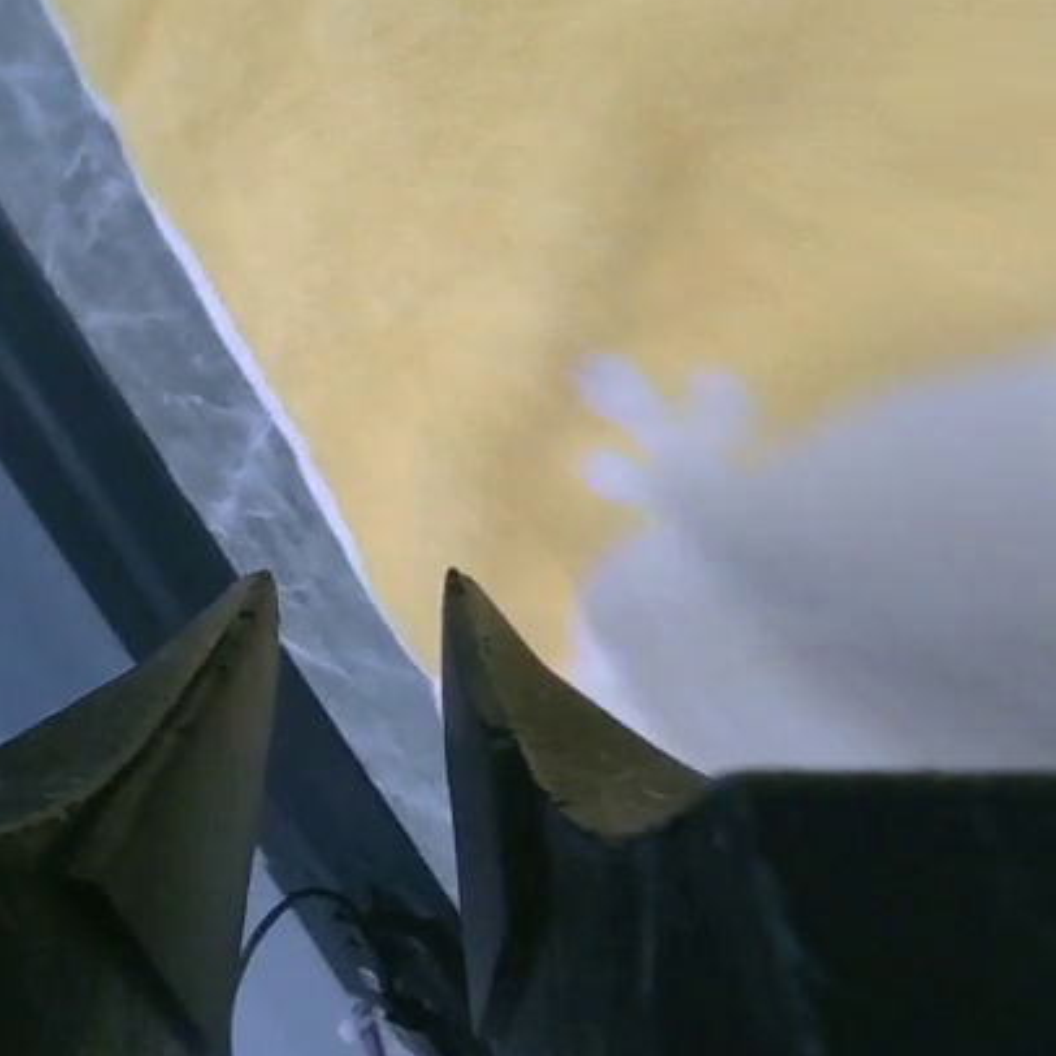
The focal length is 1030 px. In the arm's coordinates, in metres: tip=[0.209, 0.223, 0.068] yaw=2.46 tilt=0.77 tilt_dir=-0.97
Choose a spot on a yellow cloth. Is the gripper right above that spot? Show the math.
Yellow cloth: pixel (581, 167)
Where the gripper would land: (585, 428)
Error right in the image: about -0.007 m
Error up in the image: about 0.046 m
Image right, in the arm's axes = (cos(yaw), sin(yaw)) = (cos(2.46), sin(2.46)) = (-0.777, 0.630)
Image up, in the arm's axes = (-sin(yaw), cos(yaw)) = (-0.630, -0.777)
Move = error right * image right + error up * image up = -0.007 * (-0.777, 0.630) + 0.046 * (-0.630, -0.777) = (-0.024, -0.040) m
New position = tip + move = (0.209, 0.223) + (-0.024, -0.040) = (0.185, 0.183) m
Length of the move = sqrt((-0.024)^2 + (-0.040)^2) = 0.047 m
Lined up (within 0.02 m)? 0.047 >= 0.02, so no
